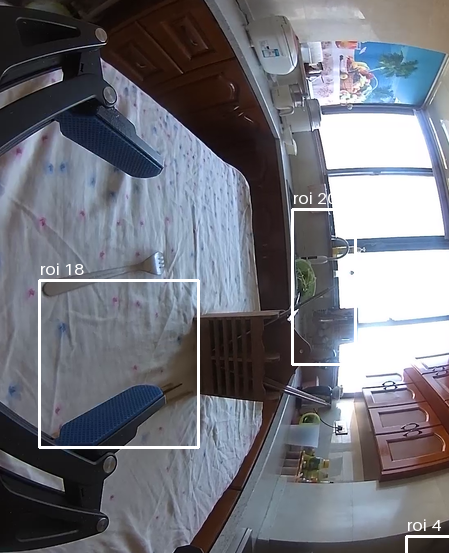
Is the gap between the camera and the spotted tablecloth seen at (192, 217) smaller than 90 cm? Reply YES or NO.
YES
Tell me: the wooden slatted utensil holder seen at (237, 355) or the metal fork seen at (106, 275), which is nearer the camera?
The metal fork
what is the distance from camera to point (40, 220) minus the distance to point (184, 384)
Roughly -20.2 cm
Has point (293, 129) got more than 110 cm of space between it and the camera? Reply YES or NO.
YES
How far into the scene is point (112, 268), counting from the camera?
Roughly 25.2 cm
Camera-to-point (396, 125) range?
Roughly 167.2 cm
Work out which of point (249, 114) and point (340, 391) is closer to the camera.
Point (249, 114)
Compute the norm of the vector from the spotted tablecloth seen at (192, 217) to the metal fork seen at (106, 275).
Roughly 21.6 cm
